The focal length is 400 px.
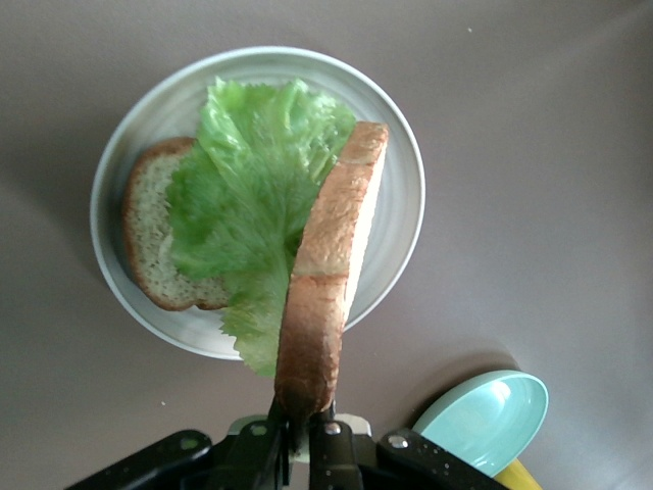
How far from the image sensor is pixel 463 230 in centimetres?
32.6

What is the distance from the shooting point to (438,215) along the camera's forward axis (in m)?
0.310

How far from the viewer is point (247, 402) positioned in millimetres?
327

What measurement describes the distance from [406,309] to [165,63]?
255mm

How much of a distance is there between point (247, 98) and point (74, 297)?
16.7 cm

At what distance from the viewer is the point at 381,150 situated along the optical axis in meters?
0.133

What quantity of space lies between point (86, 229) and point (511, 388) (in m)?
0.444

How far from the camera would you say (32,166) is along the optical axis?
200 mm

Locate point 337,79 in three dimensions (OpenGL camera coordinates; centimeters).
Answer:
(0.4, 9.3, -21.6)

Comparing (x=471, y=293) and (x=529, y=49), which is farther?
(x=471, y=293)

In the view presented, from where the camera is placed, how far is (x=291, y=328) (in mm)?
109

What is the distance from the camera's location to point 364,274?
11.61 inches

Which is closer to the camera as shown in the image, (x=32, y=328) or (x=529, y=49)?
(x=32, y=328)

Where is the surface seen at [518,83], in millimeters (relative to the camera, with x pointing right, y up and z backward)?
(135, 119, -281)

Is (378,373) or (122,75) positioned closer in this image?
(122,75)

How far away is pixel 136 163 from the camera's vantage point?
198 millimetres

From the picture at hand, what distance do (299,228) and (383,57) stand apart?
15.2 cm
